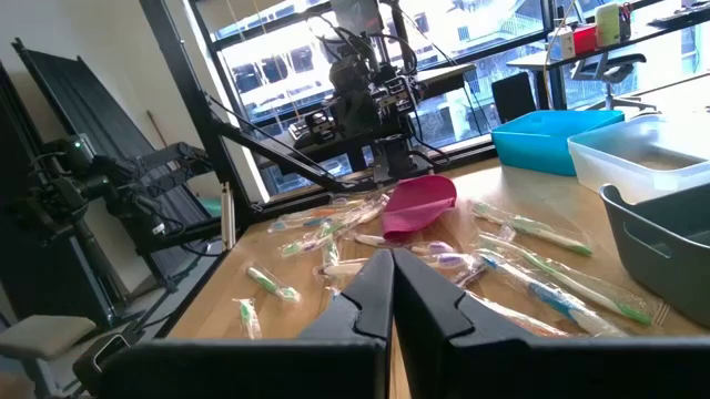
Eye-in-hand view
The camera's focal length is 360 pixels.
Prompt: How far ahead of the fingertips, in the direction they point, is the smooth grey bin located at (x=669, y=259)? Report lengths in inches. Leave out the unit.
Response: 5.1

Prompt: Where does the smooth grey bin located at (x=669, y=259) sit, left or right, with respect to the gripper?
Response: right

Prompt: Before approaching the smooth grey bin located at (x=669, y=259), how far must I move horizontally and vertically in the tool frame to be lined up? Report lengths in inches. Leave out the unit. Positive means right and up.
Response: 8.2, -3.0

